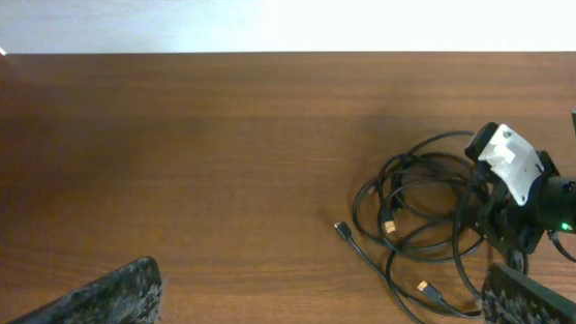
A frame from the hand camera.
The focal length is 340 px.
forward distance from the fingertips along the tool axis to the small plug @ (434, 295): 227 millimeters
hand-cam up/down offset from the gripper's centerline to the small plug @ (434, 295): Down: 260 millimeters
L/R of the small plug @ (434, 295) w.r.t. gripper: Right
